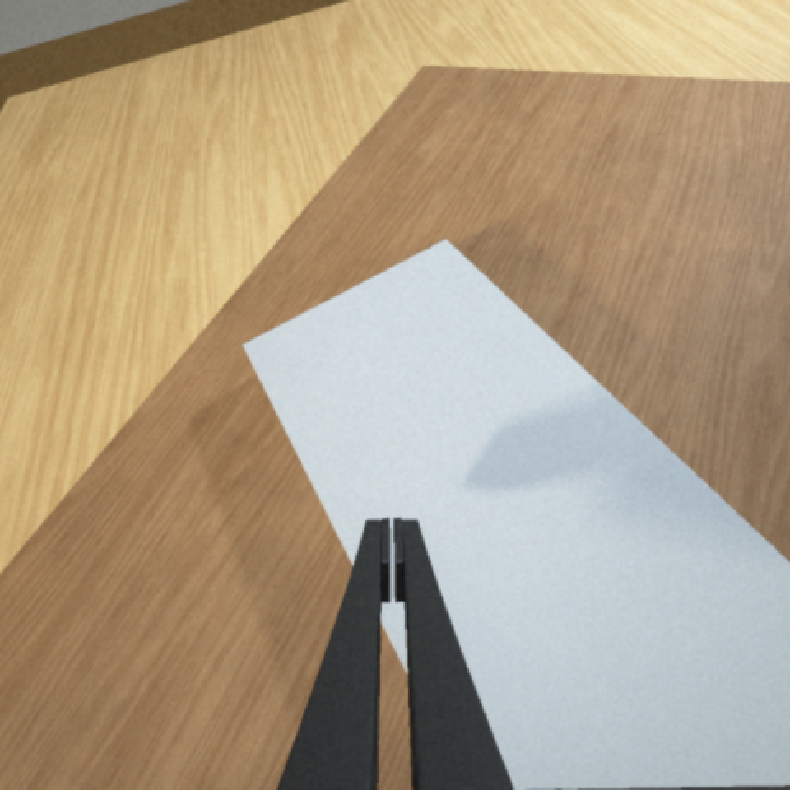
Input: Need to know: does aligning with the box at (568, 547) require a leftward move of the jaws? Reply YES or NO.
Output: NO
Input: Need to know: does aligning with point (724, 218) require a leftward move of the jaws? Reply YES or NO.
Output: NO
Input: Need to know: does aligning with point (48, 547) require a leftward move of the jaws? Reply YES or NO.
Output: YES
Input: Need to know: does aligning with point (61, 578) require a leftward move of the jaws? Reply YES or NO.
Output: YES
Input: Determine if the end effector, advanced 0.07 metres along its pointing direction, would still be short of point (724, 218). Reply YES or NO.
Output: YES
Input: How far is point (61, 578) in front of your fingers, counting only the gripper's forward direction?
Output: 4.6 centimetres or so.
